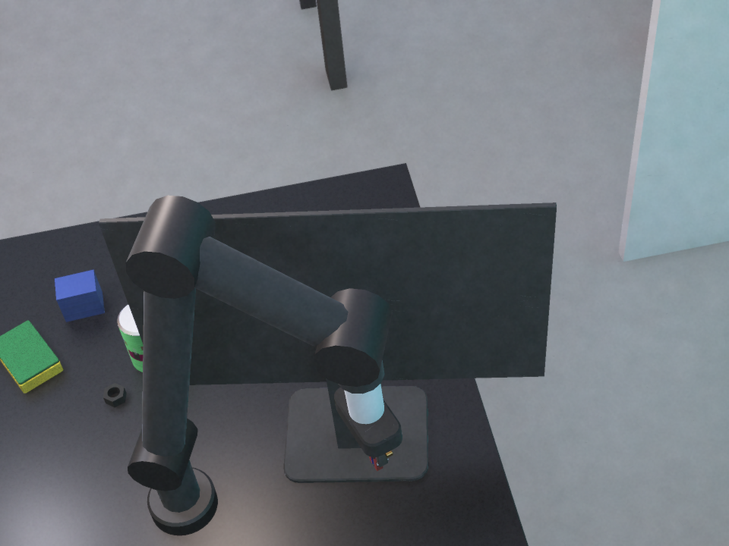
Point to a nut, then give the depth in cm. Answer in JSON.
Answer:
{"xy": [113, 390], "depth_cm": 183.9}

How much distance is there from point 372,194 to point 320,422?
0.515 metres

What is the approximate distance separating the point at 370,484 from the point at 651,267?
1.349 m

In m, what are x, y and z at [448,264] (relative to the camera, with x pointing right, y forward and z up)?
(0.107, 1.445, 0.011)

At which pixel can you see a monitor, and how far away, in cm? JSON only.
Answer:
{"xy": [434, 292], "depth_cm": 148.8}

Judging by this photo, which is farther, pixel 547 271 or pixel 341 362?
pixel 547 271

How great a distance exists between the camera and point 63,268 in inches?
80.28

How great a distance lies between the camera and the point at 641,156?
2.548 metres

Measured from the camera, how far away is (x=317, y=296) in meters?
1.263

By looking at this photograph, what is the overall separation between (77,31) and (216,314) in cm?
237.1

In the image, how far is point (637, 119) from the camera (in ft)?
8.212

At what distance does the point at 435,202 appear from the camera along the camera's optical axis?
9.862ft

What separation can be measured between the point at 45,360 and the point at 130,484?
28.0cm

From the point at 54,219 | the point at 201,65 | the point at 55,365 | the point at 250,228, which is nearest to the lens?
the point at 250,228

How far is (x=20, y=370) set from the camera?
6.078ft

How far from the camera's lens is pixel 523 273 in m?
1.455

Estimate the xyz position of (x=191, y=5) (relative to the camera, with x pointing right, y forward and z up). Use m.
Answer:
(-0.562, 3.678, 0.870)

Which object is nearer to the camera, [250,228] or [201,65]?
[250,228]

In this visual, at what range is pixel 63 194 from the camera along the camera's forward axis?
3.135m
